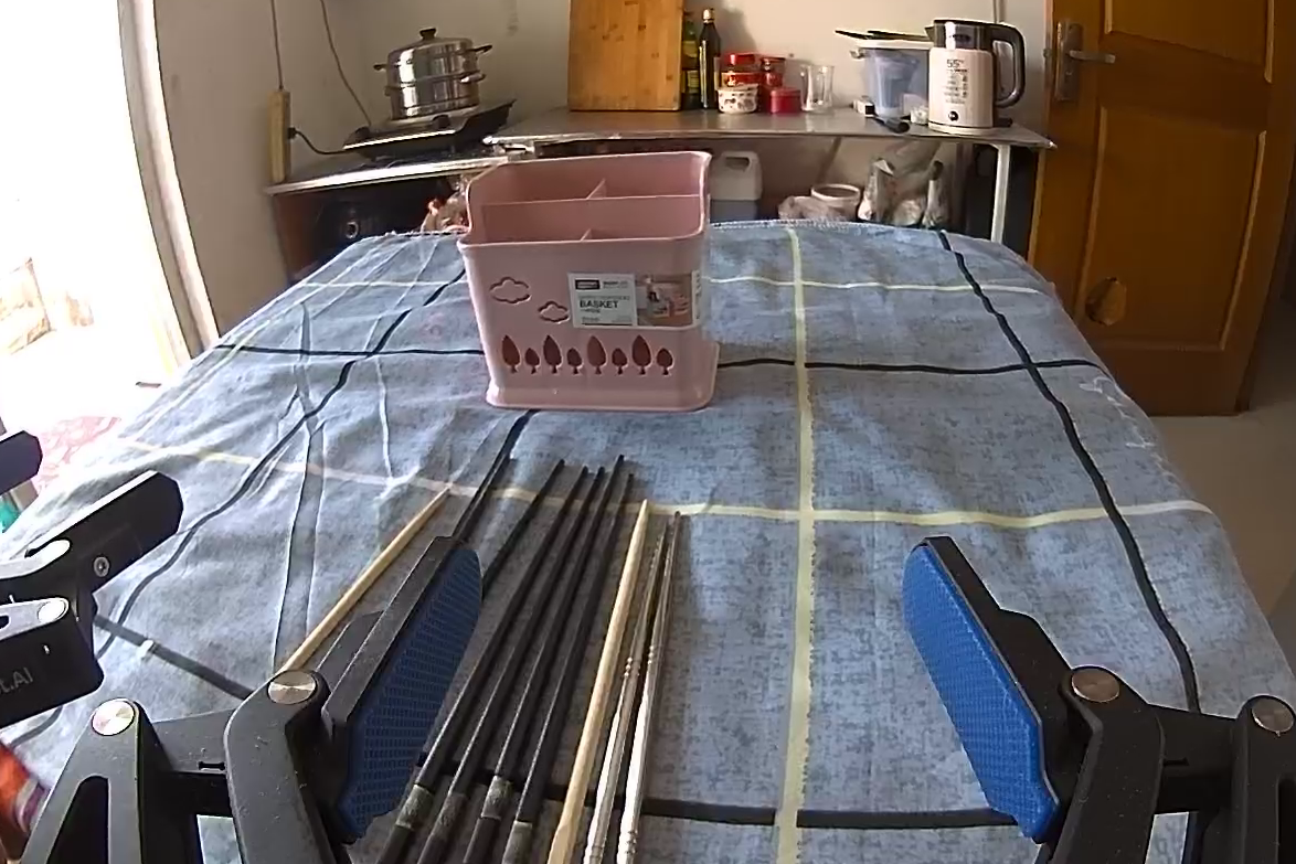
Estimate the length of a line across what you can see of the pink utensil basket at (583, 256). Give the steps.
Real span ≈ 13.9 cm
Opposite edges: (472, 288), (703, 280)
Span in the image = √((703 - 472)² + (288 - 280)²) = 231 px
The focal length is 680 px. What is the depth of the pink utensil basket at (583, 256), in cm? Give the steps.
Distance from the camera = focal length × real span / span in the image = 680 × 13.9 / 231 = 40.9 cm
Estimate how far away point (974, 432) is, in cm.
36.3
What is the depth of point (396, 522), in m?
0.325
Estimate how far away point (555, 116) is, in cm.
162.3
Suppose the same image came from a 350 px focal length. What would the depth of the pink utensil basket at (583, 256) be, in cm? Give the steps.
Distance from the camera = focal length × real span / span in the image = 350 × 13.9 / 231 = 21.1 cm
